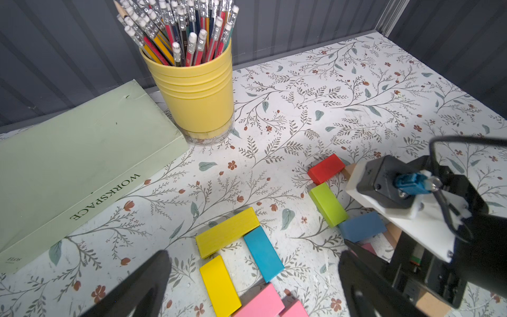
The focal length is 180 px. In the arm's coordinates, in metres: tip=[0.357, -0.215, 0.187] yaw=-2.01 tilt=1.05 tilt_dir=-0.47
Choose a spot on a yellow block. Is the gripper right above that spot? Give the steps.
Yellow block: at (227, 232)
Going straight down, the gripper lands at: (246, 273)
Error right in the image ≈ -0.028 m
Error up in the image ≈ 0.046 m
Image right, in the arm's axes = (cos(yaw), sin(yaw)) = (cos(-2.01), sin(-2.01)) = (-0.425, -0.905)
Image up, in the arm's axes = (-sin(yaw), cos(yaw)) = (0.905, -0.425)
Move = error right · image right + error up · image up = -0.028 · (-0.425, -0.905) + 0.046 · (0.905, -0.425) = (0.054, 0.006) m
Target = tip + move = (0.357, -0.215) + (0.054, 0.006) = (0.411, -0.209) m
Length of the move = √(0.054² + 0.006²) = 0.054 m
Lined up (within 0.02 m)? 0.054 ≥ 0.02, so no
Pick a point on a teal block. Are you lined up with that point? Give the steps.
Teal block: at (263, 256)
Going straight down, the gripper lands at: (246, 273)
Error right in the image ≈ 0.021 m
Error up in the image ≈ 0.016 m
Image right, in the arm's axes = (cos(yaw), sin(yaw)) = (cos(-2.01), sin(-2.01)) = (-0.425, -0.905)
Image up, in the arm's axes = (-sin(yaw), cos(yaw)) = (0.905, -0.425)
Move = error right · image right + error up · image up = 0.021 · (-0.425, -0.905) + 0.016 · (0.905, -0.425) = (0.006, -0.026) m
Target = tip + move = (0.357, -0.215) + (0.006, -0.026) = (0.363, -0.241) m
Length of the move = √(0.006² + (-0.026)²) = 0.027 m
Lined up (within 0.02 m)? 0.027 ≥ 0.02, so no
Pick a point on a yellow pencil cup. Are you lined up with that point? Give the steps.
Yellow pencil cup: at (197, 93)
Going straight down, the gripper lands at: (246, 273)
Error right in the image ≈ -0.071 m
Error up in the image ≈ 0.183 m
Image right, in the arm's axes = (cos(yaw), sin(yaw)) = (cos(-2.01), sin(-2.01)) = (-0.425, -0.905)
Image up, in the arm's axes = (-sin(yaw), cos(yaw)) = (0.905, -0.425)
Move = error right · image right + error up · image up = -0.071 · (-0.425, -0.905) + 0.183 · (0.905, -0.425) = (0.196, -0.014) m
Target = tip + move = (0.357, -0.215) + (0.196, -0.014) = (0.553, -0.229) m
Length of the move = √(0.196² + (-0.014)²) = 0.196 m
Lined up (within 0.02 m)? 0.196 ≥ 0.02, so no
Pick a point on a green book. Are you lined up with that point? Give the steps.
Green book: at (82, 154)
Going straight down, the gripper lands at: (246, 273)
Error right in the image ≈ -0.257 m
Error up in the image ≈ 0.145 m
Image right, in the arm's axes = (cos(yaw), sin(yaw)) = (cos(-2.01), sin(-2.01)) = (-0.425, -0.905)
Image up, in the arm's axes = (-sin(yaw), cos(yaw)) = (0.905, -0.425)
Move = error right · image right + error up · image up = -0.257 · (-0.425, -0.905) + 0.145 · (0.905, -0.425) = (0.240, 0.171) m
Target = tip + move = (0.357, -0.215) + (0.240, 0.171) = (0.597, -0.044) m
Length of the move = √(0.240² + 0.171²) = 0.295 m
Lined up (within 0.02 m)? 0.295 ≥ 0.02, so no
